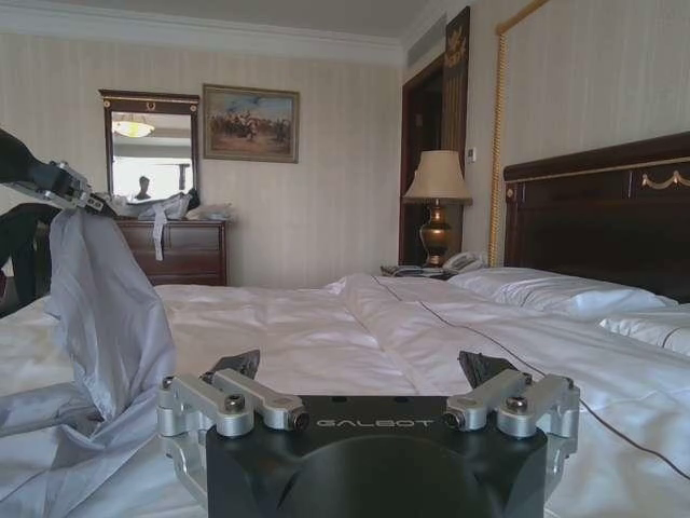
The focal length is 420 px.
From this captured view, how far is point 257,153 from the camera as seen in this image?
368.1 centimetres

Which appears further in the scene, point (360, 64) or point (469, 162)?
point (360, 64)

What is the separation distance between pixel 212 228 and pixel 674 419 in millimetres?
3046

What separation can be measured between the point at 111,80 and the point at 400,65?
247.9cm

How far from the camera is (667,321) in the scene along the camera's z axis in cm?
100.4

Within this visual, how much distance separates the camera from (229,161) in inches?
143.48

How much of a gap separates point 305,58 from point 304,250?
5.559 feet

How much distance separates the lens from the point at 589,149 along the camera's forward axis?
70.13 inches

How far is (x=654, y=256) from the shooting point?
4.787 ft

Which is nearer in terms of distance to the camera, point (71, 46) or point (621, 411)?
point (621, 411)

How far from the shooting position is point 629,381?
0.632 meters

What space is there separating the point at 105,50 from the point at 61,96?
0.504 meters

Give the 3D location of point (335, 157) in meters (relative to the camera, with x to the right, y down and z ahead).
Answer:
(-0.040, -0.956, 3.842)

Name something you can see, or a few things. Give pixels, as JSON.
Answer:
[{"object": "shirt", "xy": [108, 302]}]

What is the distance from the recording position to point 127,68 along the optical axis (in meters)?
3.398

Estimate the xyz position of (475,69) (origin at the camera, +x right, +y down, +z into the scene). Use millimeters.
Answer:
(860, -1221, 2659)

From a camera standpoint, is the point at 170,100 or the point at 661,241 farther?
the point at 170,100

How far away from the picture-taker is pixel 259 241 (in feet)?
12.393
